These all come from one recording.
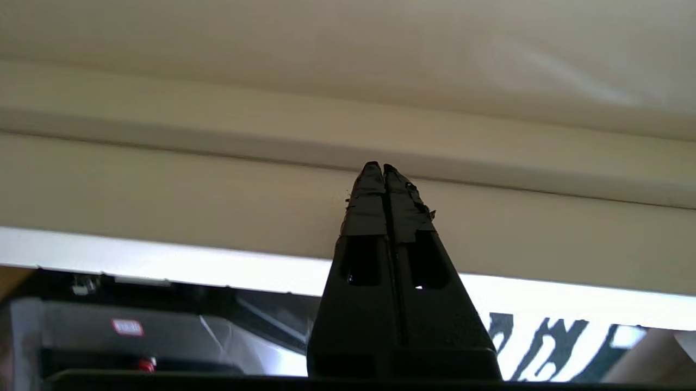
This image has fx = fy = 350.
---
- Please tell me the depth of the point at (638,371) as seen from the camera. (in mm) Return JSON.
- {"answer_mm": 752}
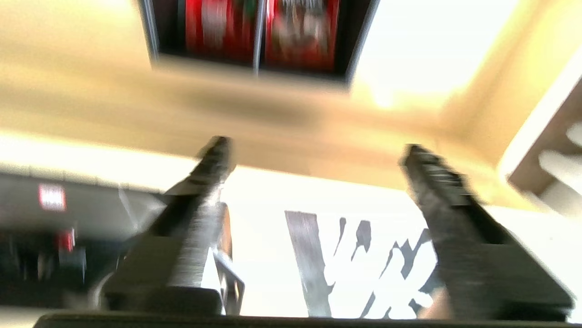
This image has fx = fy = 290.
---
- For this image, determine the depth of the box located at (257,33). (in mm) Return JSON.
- {"answer_mm": 257}
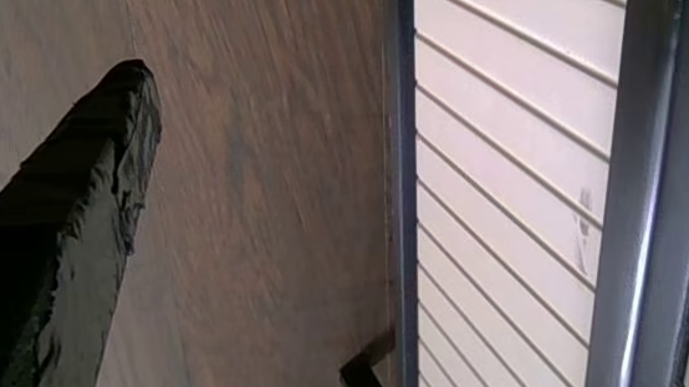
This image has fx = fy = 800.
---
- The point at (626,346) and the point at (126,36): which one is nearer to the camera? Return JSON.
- {"answer": "point at (626,346)"}
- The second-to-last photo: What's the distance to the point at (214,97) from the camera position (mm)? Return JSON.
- {"answer_mm": 305}
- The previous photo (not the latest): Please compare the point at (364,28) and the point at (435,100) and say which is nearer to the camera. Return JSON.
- {"answer": "point at (364,28)"}
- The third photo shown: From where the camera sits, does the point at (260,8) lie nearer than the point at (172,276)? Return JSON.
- {"answer": true}
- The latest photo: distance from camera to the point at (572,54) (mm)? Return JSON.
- {"answer_mm": 195}
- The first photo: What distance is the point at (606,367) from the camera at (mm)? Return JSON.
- {"answer_mm": 749}
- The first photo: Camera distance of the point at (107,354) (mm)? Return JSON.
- {"answer_mm": 435}
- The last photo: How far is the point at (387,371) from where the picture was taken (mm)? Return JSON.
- {"answer_mm": 526}
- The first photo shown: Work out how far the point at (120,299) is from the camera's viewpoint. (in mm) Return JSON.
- {"answer_mm": 422}
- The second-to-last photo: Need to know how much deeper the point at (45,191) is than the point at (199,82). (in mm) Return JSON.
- {"answer_mm": 118}
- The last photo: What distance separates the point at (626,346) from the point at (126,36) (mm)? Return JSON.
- {"answer_mm": 275}
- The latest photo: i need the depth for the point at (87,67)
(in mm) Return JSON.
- {"answer_mm": 374}
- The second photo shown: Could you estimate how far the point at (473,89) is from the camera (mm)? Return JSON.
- {"answer_mm": 311}
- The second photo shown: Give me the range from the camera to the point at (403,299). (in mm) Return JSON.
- {"answer_mm": 882}
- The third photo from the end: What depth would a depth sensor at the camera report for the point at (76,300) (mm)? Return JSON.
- {"answer_mm": 415}
